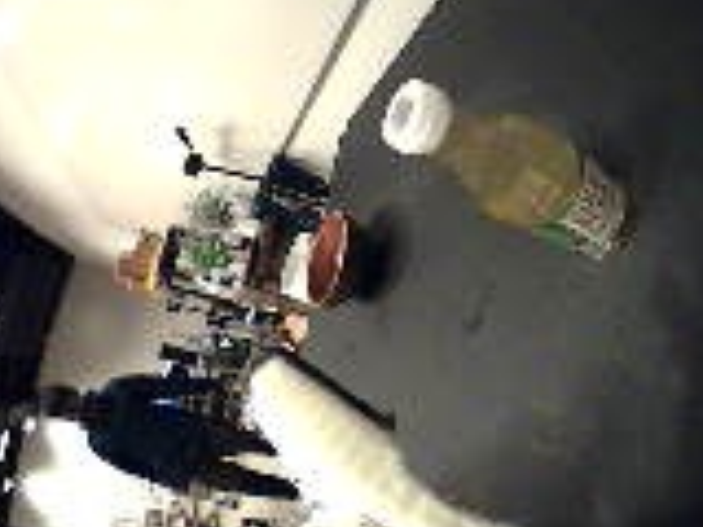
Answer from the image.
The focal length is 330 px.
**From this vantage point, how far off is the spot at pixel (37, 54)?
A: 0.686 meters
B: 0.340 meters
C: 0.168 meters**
A

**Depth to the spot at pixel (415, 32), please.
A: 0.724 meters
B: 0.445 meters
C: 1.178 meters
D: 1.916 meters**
A

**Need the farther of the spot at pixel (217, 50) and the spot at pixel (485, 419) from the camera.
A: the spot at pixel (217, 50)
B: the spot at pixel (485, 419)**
A

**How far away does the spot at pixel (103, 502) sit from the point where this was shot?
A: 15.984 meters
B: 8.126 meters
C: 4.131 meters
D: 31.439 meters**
C

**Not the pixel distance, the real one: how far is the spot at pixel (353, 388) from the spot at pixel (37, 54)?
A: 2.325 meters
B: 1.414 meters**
B

